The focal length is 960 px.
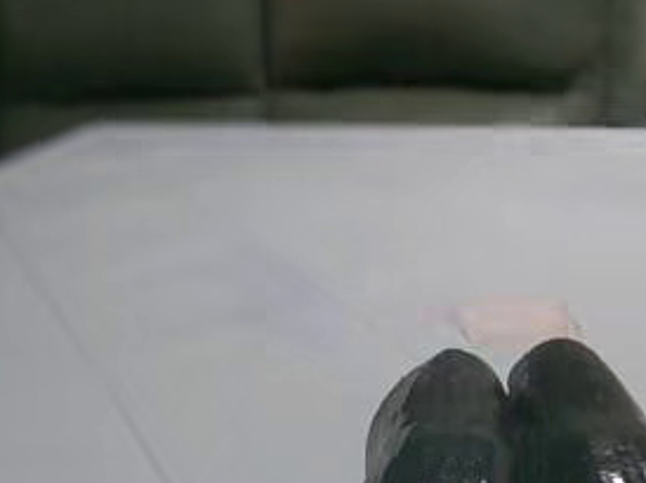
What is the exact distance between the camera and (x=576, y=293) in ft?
1.364

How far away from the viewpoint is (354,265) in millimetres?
465

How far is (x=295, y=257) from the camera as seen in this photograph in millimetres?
482

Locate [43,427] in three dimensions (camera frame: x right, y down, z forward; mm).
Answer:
(-92, 62, 323)

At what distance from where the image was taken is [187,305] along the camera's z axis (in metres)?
0.424

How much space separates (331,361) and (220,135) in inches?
20.90

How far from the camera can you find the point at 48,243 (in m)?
0.525

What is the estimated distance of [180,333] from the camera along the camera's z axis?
39.5 centimetres

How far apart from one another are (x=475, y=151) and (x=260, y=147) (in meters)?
0.186

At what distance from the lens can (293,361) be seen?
364 mm

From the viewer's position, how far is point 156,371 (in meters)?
0.361

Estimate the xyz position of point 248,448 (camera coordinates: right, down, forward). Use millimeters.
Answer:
(-23, 66, 301)

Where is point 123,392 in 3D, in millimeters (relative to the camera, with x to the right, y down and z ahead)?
(-70, 54, 345)

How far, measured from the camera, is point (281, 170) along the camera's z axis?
78.7 cm
